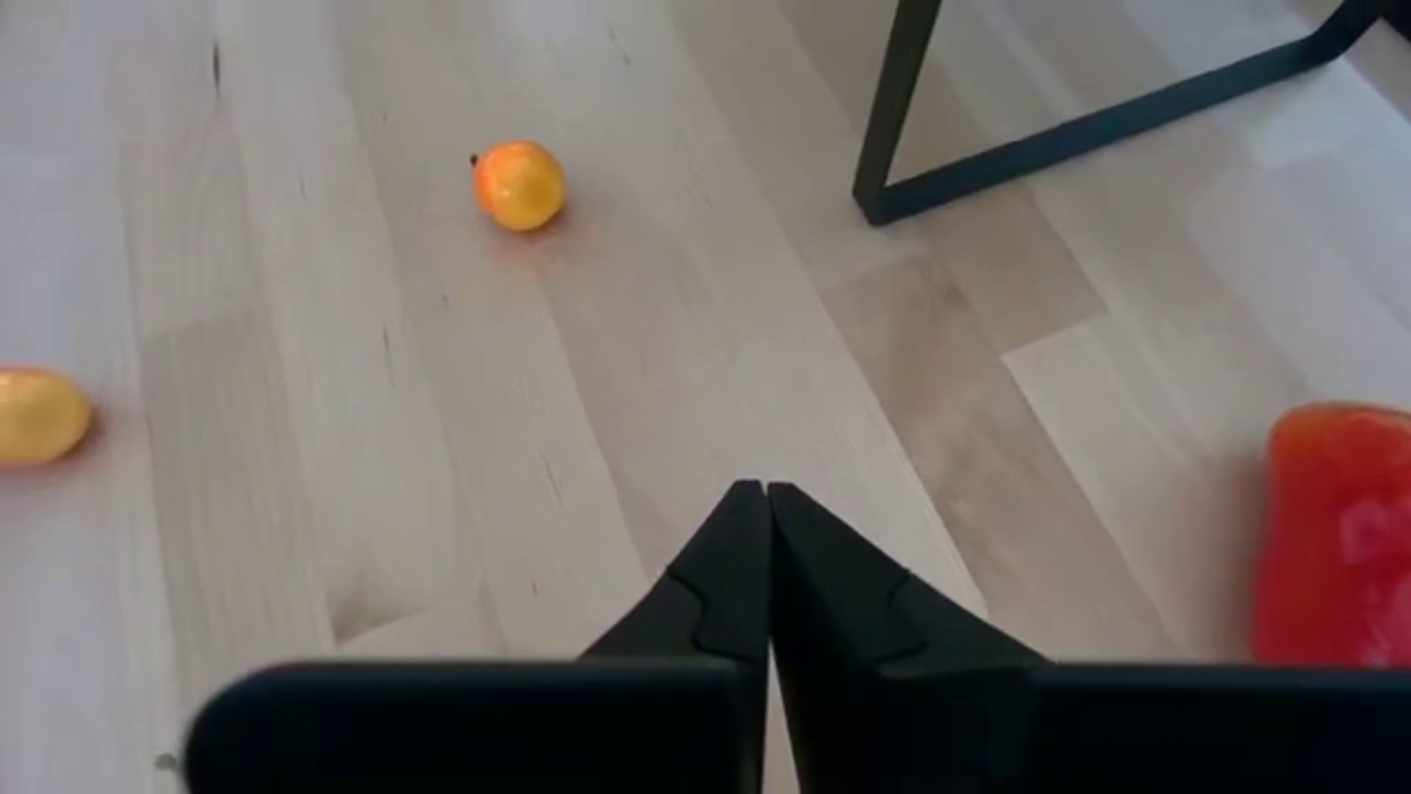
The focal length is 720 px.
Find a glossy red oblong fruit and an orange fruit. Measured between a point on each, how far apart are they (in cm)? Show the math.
Glossy red oblong fruit: pixel (1334, 563), depth ≈ 18.8 cm
Orange fruit: pixel (516, 173), depth ≈ 24.9 cm
Gap across the image ≈ 26.2 cm
Depth gap = 24.9 - 18.8 = 6.1 cm
Straight-line distance = sqrt(gap across the image^2 + depth gap^2) = sqrt(26.2^2 + 6.1^2) = 26.9 cm
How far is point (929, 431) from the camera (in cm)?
24.1
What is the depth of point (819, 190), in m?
0.279
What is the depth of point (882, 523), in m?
0.229
